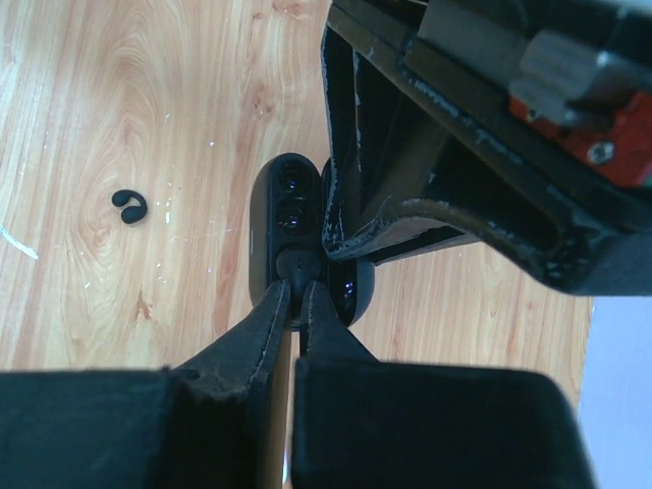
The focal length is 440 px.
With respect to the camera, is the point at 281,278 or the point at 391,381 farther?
the point at 281,278

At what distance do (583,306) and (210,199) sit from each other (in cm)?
44.8

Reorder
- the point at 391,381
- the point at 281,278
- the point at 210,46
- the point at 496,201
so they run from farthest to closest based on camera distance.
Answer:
the point at 210,46 → the point at 281,278 → the point at 496,201 → the point at 391,381

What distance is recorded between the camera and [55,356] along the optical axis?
12.59 inches

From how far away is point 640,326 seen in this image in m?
0.485

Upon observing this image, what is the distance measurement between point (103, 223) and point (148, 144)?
0.071m

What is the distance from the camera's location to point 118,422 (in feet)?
0.100

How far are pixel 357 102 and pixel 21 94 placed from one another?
1.008ft

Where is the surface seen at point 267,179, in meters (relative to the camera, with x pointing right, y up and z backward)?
(-0.022, 0.025, -0.165)

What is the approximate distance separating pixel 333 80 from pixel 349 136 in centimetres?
1.7

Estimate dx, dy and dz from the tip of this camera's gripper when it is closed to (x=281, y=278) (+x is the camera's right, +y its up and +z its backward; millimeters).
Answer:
(-4, 5, -3)

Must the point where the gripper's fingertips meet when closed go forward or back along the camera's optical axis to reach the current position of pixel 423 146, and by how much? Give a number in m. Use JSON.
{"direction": "back", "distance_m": 0.054}

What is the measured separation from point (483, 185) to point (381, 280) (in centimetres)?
35.7

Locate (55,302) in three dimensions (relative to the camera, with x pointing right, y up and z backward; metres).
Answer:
(-0.203, -0.043, -0.318)

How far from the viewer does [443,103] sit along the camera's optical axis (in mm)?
69

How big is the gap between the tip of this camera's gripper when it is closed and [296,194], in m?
0.039

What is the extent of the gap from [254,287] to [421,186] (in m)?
0.096

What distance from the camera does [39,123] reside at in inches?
12.19

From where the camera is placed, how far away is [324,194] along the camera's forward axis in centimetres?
16.5

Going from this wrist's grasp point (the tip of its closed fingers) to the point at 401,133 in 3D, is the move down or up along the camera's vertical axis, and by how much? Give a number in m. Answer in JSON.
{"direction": "up", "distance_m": 0.045}

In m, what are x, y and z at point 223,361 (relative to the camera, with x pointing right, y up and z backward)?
(-0.019, -0.022, -0.081)

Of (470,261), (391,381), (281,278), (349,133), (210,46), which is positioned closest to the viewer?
(391,381)

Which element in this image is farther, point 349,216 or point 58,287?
point 58,287

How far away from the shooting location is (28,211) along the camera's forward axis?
1.015ft

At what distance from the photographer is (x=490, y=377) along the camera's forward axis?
0.110ft

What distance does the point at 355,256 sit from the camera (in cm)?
14.8

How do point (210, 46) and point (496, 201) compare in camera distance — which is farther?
point (210, 46)
